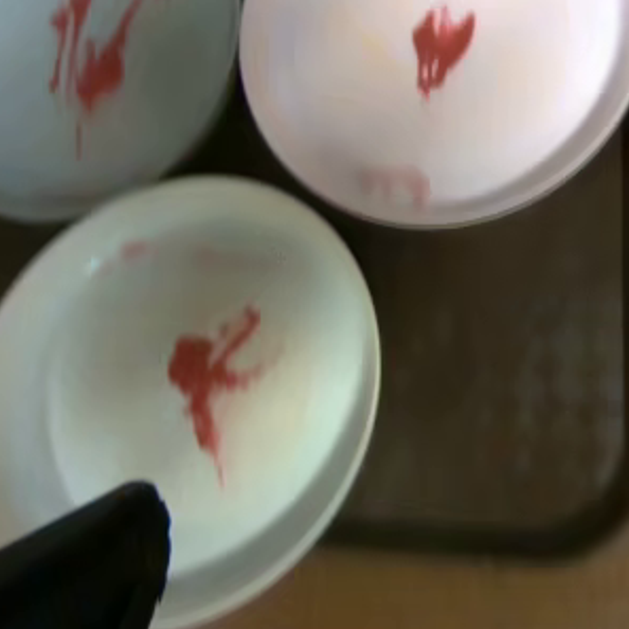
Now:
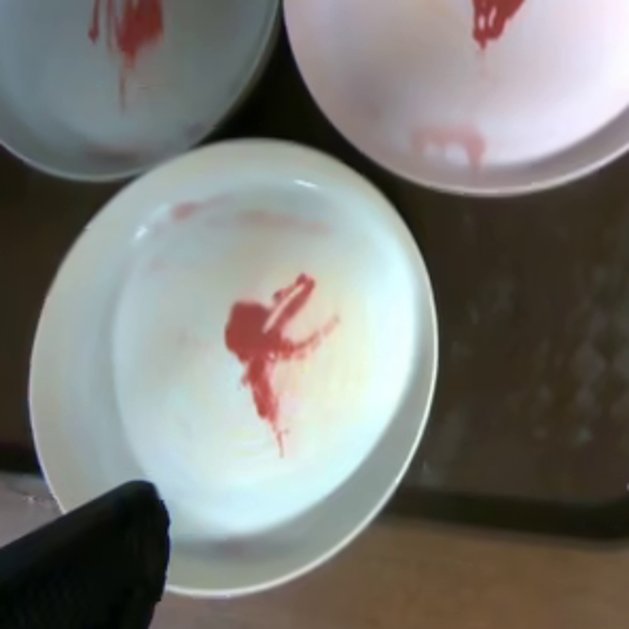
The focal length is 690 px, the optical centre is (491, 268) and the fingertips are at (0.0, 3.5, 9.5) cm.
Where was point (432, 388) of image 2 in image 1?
[373, 412]
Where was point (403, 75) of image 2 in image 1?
[352, 120]
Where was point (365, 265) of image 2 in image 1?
[311, 296]
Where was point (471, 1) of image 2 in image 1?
[415, 54]
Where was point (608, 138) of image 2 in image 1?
[544, 173]
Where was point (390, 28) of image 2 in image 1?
[341, 78]
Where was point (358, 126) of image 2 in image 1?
[309, 165]
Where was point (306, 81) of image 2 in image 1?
[258, 124]
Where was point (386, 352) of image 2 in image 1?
[329, 380]
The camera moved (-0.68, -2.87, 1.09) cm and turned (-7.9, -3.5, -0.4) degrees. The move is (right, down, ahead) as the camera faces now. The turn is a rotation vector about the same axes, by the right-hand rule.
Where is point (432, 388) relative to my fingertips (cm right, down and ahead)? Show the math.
Match in image 1: (373, 412)
Lens distortion: small
Without the rotation = (373, 412) rotated by (7.9, 3.5, 0.4) degrees = (417, 313)
Disparity in y = 313 − 388 = -75 px
Pixels from centre = 313 − 268 = 45 px
Depth = (focal length × move down − pixels from centre × move ahead) ÷ disparity = (690 × (-2.87) − 45 × 1.09) ÷ (-75) = (-1980.3 − 49.05) ÷ (-75) = -2029.35 ÷ (-75) = 27.1 cm
Right of the camera = (x − centre x) × depth ÷ focal length = (432 − 491) × 27.1 ÷ 690 = -2.3 cm
Down from the camera = (y − centre y) × depth ÷ focal length = (388 − 268) × 27.1 ÷ 690 = 4.7 cm
Offset = (right, down, depth) − fingertips = (-2.3, 4.7, 27.1) − (0.0, 3.5, 9.5) = (-2.3, 1.2, 17.6) cm
If I closed now, would that point be between the fingertips? no
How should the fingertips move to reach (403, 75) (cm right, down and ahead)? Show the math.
Match in image 1: (352, 120)
Lens distortion: small
Without the rotation = (352, 120) rotated by (7.9, 3.5, 0.4) degrees = (392, 18)
Disparity in y = 18 − 75 = -57 px
Pixels from centre = 18 − 268 = -250 px
Depth = (focal length × move down − pixels from centre × move ahead) ÷ disparity = (690 × (-2.87) − (-250) × 1.09) ÷ (-57) = (-1980.3 − (-272.5)) ÷ (-57) = -1707.8 ÷ (-57) = 30.0 cm
Right of the camera = (x − centre x) × depth ÷ focal length = (403 − 491) × 30.0 ÷ 690 = -3.8 cm
Down from the camera = (y − centre y) × depth ÷ focal length = (75 − 268) × 30.0 ÷ 690 = -8.4 cm
Offset = (right, down, depth) − fingertips = (-3.8, -8.4, 30.0) − (0.0, 3.5, 9.5) = (-3.8, -11.9, 20.5) cm
If I closed now, would that point be between the fingertips? no
